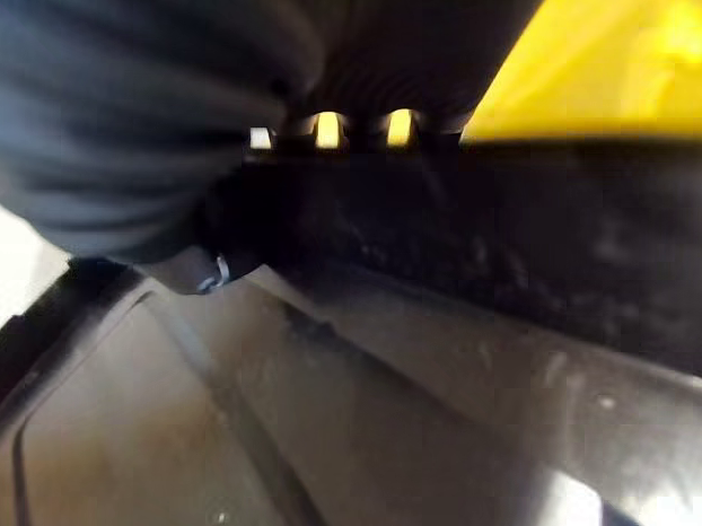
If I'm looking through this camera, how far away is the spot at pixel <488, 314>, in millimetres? 98
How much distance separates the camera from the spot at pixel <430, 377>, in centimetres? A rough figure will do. 9
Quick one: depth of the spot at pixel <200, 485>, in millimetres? 105
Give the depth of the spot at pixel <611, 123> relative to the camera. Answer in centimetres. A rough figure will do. 13
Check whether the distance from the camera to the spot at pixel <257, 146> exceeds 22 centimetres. no
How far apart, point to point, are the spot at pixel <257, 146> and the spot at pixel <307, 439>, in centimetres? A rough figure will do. 9
